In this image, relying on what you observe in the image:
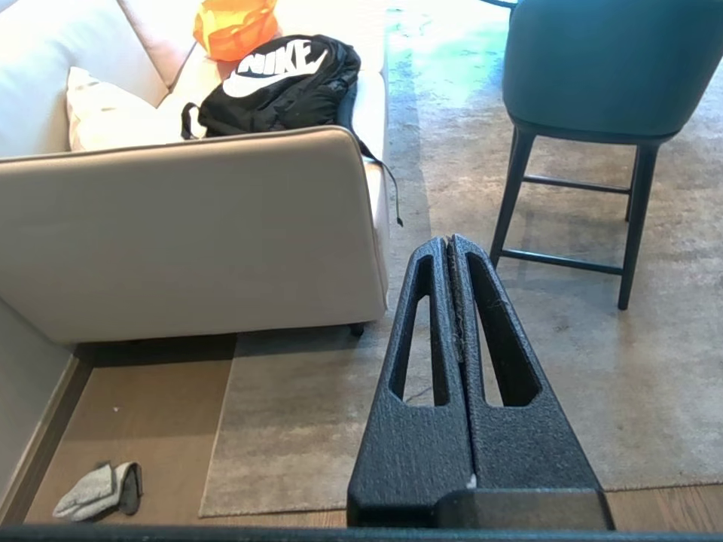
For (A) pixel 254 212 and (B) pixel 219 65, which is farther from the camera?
(B) pixel 219 65

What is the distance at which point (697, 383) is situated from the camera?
110.0 centimetres

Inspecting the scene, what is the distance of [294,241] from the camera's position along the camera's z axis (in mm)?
993

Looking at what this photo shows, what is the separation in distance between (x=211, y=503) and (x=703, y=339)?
1.26 metres

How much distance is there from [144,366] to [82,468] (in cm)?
28.2

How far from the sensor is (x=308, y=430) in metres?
1.18

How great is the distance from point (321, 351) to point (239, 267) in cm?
37.9

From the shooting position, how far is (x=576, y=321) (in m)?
1.26

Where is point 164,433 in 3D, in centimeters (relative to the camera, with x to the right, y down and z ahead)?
(-48.4, 40.4, 124.7)

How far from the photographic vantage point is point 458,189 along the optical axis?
168.8cm

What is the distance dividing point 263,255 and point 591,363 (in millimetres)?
840

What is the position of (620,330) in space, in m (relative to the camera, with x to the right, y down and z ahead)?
(0.688, 0.160, 1.225)

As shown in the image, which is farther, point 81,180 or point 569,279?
point 569,279

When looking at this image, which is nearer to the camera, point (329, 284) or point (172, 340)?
point (329, 284)

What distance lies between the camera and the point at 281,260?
1.04 metres

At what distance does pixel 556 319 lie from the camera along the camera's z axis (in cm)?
127.7

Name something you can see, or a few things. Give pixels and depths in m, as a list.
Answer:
- brown floor (151, 421): 1.276 m
- cloth (99, 490): 1.104 m

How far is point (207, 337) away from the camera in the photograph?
4.683 feet
